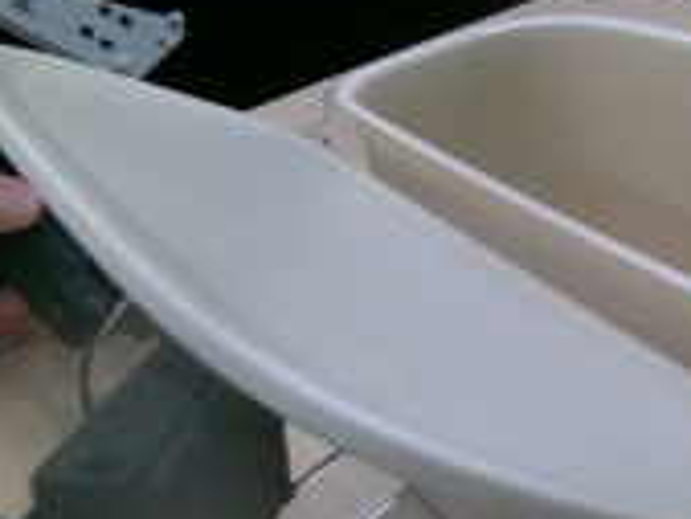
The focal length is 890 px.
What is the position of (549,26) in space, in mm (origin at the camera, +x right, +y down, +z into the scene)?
(55, -62, 233)

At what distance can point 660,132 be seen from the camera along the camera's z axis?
22.2 centimetres

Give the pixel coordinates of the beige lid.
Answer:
(394, 320)

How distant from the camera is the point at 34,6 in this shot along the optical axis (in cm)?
31.2

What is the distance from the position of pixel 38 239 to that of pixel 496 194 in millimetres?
203

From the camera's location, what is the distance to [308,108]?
1.853ft

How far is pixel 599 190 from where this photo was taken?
0.806ft

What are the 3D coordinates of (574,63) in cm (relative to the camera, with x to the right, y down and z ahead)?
(6.1, -5.3, 23.4)

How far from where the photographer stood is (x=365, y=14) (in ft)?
3.525

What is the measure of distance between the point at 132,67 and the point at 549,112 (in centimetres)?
15.1

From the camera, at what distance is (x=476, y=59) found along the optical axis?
0.234 m

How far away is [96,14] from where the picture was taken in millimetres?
328

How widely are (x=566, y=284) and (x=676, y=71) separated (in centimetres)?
8.1

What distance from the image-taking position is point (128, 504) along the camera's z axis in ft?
0.231
